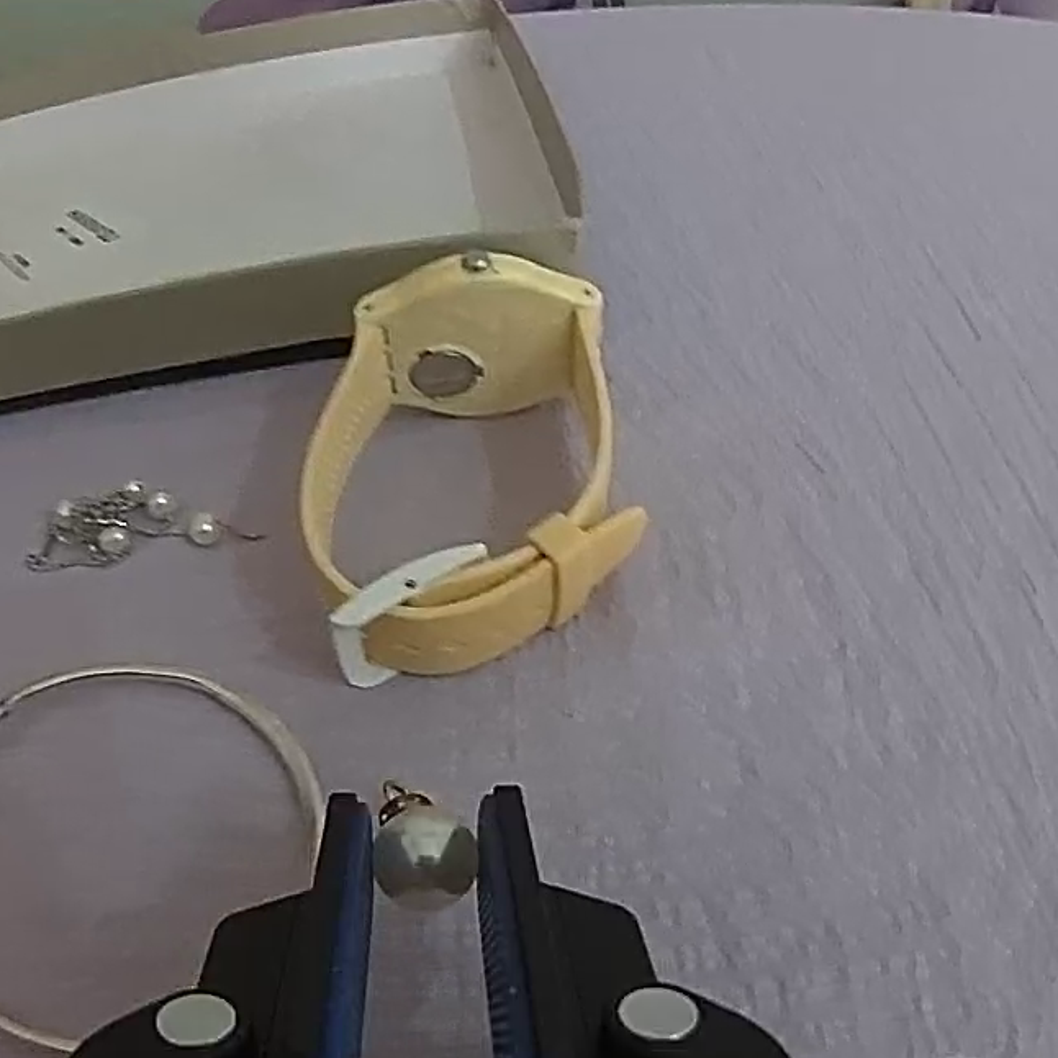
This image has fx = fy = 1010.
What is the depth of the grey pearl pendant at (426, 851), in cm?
13.6
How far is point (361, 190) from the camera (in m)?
0.28
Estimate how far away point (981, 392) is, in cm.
19.9
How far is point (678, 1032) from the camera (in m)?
0.07
